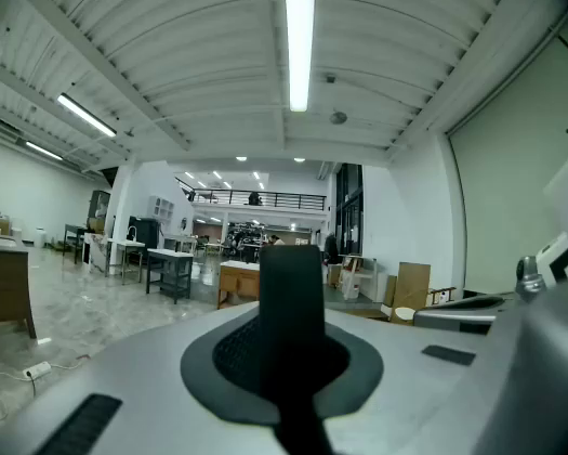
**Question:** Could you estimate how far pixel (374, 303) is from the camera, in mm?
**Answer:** ~2395 mm

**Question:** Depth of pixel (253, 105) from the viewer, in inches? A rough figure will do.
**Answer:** ~72 in

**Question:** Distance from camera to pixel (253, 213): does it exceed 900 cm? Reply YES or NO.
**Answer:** NO

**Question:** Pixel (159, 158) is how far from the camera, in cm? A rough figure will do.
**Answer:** ~281 cm

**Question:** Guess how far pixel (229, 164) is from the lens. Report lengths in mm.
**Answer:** ~5958 mm

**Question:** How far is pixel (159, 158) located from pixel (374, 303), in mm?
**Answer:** ~5005 mm

